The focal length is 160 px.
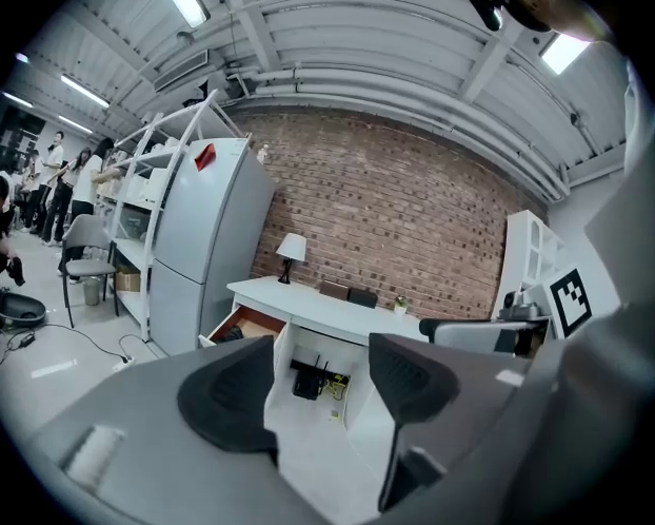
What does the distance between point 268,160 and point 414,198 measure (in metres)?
1.432

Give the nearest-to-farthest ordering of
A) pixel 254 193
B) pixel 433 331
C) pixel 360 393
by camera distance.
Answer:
pixel 433 331
pixel 360 393
pixel 254 193

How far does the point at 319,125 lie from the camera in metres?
1.325

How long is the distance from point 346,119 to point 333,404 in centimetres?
257.6

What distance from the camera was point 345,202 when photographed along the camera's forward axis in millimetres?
1287

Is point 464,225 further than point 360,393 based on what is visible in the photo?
Yes

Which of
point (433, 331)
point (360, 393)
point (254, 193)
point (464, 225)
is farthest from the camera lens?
point (464, 225)

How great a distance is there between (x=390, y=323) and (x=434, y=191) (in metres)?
1.237

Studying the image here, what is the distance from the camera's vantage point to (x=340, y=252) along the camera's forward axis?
1286mm

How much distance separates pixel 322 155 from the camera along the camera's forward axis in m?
1.310

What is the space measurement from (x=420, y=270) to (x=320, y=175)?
3.948 ft

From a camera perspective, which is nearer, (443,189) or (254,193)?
(254,193)

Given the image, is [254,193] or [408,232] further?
[408,232]

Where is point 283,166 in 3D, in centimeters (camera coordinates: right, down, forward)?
(-41.6, -91.5, 134.1)

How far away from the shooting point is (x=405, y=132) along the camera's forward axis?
126.3 centimetres

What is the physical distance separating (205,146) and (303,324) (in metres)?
1.227

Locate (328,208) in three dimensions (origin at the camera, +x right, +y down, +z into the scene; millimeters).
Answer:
(4, -460, 1299)

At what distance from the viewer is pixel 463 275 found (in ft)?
3.959

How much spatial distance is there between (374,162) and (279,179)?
2.905ft

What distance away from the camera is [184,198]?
735mm

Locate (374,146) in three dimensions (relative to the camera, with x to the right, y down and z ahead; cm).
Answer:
(44.5, -111.0, 127.6)

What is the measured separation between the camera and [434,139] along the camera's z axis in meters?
1.244

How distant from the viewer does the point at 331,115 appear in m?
1.322
